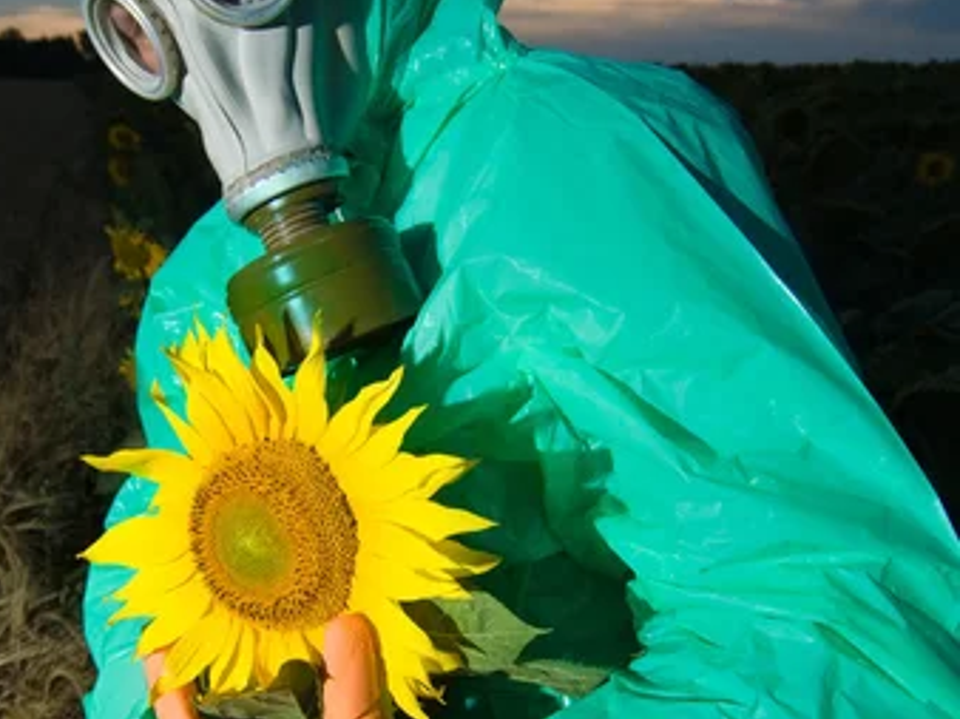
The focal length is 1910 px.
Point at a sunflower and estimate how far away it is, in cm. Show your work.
Location: (285, 527)
Edge pixels: (86, 458), (461, 598)
Apparent size = sqrt((461 - 86)**2 + (598 - 458)**2) = 400 px
Actual size ~ 19.1 cm
Depth = focal length * actual size / apparent size = 1910 * 19.1 / 400 = 91.2 cm
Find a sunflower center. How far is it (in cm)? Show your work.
Location: (276, 535)
Edge pixels: (245, 447), (308, 626)
Apparent size = sqrt((308 - 245)**2 + (626 - 447)**2) = 190 px
Actual size ~ 9.1 cm
Depth = focal length * actual size / apparent size = 1910 * 9.1 / 190 = 91.5 cm
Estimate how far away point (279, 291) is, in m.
0.951
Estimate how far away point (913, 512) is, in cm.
90.5
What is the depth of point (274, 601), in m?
0.920
